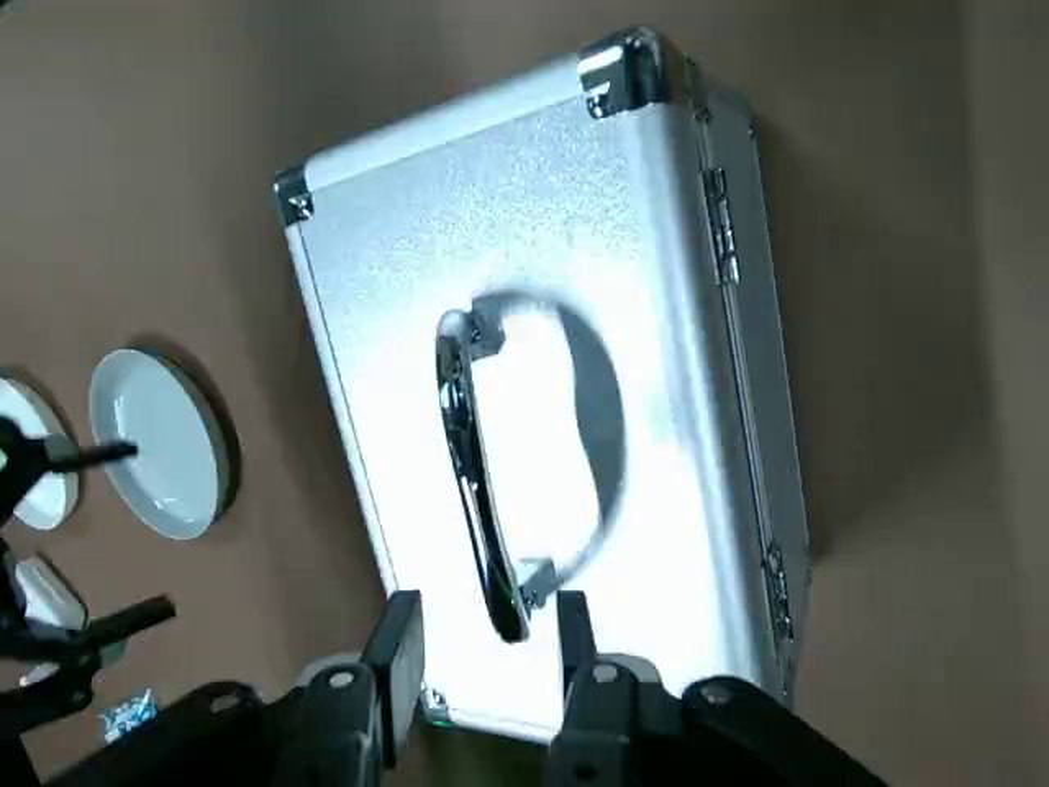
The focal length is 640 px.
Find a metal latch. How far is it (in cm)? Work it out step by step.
Pixel: (715, 181)
Edges: (714, 170), (729, 282)
Apparent size = sqrt((729 - 714)^2 + (282 - 170)^2) = 113 px
True size ≈ 3.5 cm
Depth = focal length * true size / apparent size = 640 * 3.5 / 113 = 19.8 cm
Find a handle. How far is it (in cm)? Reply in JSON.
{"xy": [467, 336], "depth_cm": 20.0}
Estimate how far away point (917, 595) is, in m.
0.322
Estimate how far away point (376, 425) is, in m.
0.249
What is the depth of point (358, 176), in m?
0.222
